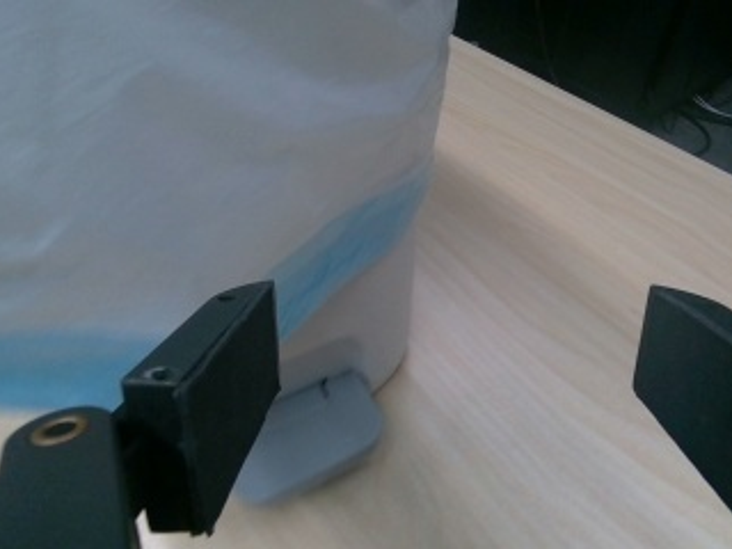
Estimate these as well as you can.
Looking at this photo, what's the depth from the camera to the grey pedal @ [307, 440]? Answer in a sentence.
The grey pedal @ [307, 440] sits about 220 mm away.
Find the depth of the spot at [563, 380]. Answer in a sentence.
The spot at [563, 380] sits about 258 mm away.
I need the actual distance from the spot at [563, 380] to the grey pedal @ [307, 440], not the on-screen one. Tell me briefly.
Just about 137 mm.
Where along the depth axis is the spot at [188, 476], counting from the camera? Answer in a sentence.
It's about 68 mm away.
